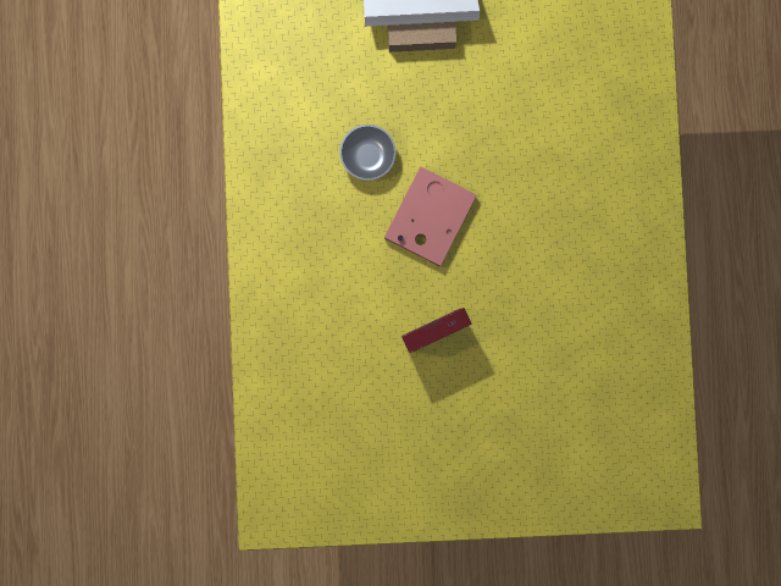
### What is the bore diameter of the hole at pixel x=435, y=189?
Approx. 26 mm

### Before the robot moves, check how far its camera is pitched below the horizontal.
Approx. 88 deg

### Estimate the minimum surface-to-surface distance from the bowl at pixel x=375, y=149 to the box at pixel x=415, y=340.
Approx. 234 mm

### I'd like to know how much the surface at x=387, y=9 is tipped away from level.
Approx. 30 deg

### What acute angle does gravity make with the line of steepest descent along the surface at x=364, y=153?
Approx. 90 deg

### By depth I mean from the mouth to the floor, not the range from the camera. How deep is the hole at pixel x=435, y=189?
Approx. 3 mm

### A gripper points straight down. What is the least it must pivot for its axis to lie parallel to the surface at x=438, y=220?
Approx. 90 deg

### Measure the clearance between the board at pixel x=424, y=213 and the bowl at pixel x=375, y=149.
Approx. 39 mm

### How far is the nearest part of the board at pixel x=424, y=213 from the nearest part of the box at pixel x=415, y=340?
Approx. 72 mm

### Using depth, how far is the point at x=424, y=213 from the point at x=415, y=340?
Approx. 203 mm

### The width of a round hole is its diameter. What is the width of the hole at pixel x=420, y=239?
Approx. 18 mm

